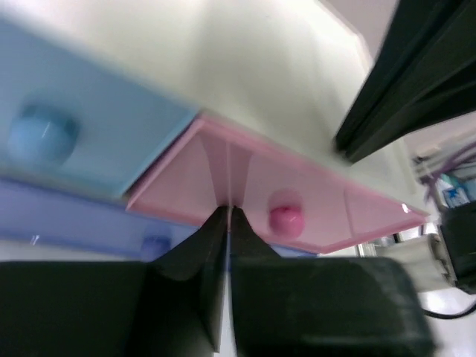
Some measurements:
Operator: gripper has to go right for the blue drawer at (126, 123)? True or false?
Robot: false
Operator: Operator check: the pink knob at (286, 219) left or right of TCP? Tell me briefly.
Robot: Looks like right.
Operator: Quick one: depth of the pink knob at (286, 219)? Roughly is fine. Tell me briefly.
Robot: 15 cm.
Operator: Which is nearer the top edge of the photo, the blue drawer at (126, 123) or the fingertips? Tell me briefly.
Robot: The blue drawer at (126, 123) is nearer the top of the photo than the fingertips.
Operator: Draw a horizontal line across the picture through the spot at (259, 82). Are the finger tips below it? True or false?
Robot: True.
